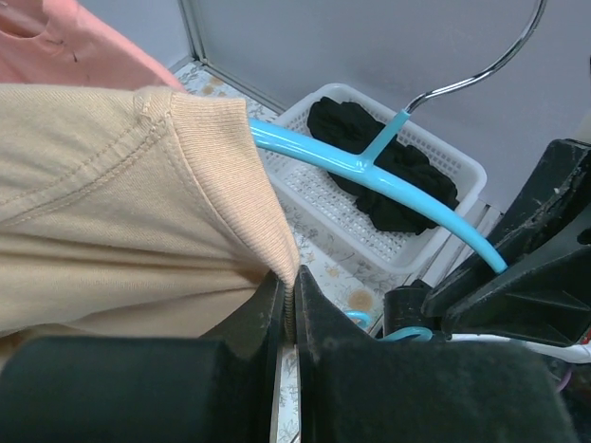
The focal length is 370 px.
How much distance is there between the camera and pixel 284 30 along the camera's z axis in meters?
0.723

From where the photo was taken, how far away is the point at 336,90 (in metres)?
0.707

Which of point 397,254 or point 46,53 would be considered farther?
point 397,254

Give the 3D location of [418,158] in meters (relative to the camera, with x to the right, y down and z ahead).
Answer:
(0.218, -0.111, 0.650)

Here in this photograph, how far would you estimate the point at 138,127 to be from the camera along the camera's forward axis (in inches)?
4.05

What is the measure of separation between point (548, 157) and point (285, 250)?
0.563 feet

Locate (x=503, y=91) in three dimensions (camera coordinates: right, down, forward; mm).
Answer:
(306, -192, 539)

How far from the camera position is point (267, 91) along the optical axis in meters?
0.883

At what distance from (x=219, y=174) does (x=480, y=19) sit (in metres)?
0.535

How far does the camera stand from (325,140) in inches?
27.02

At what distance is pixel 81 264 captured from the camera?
5.32 inches

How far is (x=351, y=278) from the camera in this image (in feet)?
2.073

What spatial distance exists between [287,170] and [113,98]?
63.6 cm

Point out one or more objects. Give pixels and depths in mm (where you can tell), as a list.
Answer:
- hanger (351, 166)
- white basket (323, 195): 708 mm

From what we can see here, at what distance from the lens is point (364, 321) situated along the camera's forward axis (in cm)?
58.9

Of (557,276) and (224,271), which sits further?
(557,276)

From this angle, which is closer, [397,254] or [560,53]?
[560,53]

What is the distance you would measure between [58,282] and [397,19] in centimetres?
59.6
